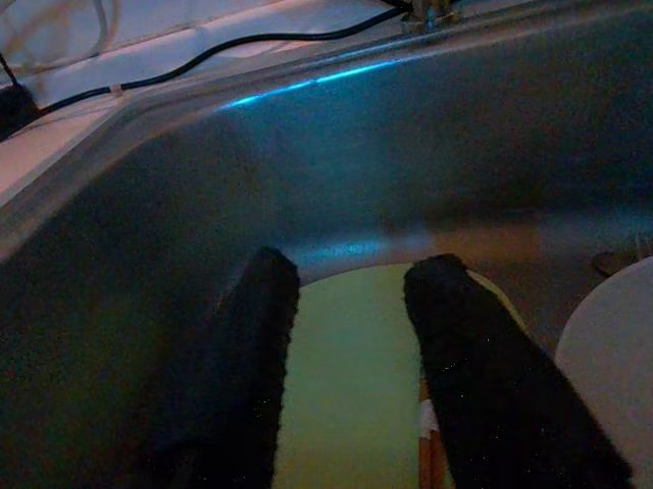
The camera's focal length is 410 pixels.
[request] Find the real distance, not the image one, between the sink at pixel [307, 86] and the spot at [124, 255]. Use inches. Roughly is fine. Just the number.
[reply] 7
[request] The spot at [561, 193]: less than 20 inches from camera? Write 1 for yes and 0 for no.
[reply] 1
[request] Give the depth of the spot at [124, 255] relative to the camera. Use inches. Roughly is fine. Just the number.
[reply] 11
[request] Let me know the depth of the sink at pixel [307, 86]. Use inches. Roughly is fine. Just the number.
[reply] 11
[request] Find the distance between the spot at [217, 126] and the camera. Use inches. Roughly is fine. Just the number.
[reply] 12
